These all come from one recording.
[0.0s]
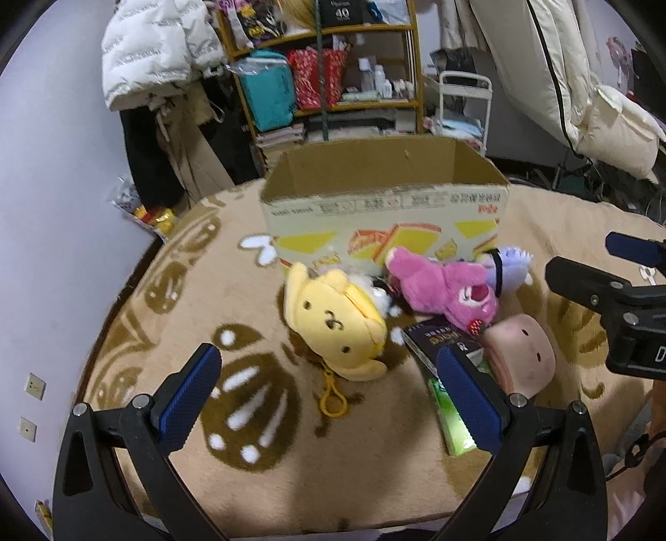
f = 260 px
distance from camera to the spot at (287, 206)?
21.3 centimeters or so.
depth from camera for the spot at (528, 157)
About 105.0 centimeters.
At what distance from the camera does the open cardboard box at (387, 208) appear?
I'd estimate 21.6 centimeters.
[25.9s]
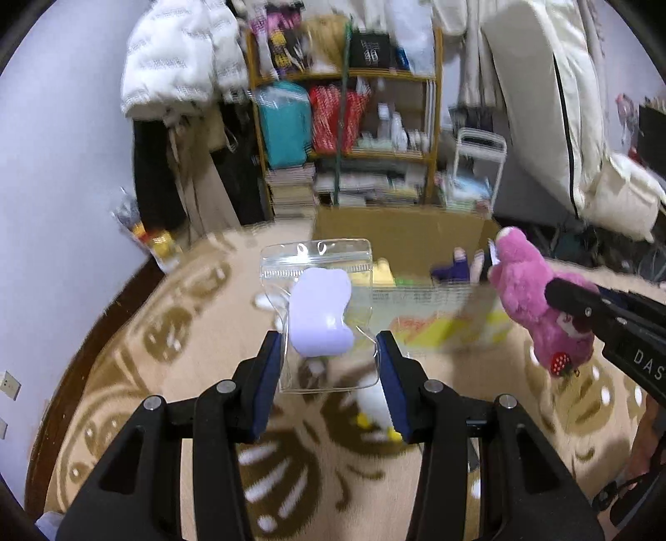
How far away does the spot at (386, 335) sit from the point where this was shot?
Its depth is about 11.1 centimeters.
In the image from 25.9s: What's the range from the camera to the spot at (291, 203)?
104.6 centimeters.
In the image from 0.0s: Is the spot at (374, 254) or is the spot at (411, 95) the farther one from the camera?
The spot at (411, 95), it's more distant.
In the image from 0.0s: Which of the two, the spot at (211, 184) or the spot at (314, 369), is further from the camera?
Looks like the spot at (211, 184).
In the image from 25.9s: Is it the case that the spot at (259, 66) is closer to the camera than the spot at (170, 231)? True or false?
true
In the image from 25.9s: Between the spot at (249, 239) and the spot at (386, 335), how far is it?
It comes to 42.7 centimeters.
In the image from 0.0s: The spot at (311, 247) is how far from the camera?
25.1 centimeters from the camera.
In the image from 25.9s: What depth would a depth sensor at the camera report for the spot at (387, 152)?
It's 89.2 centimeters away.
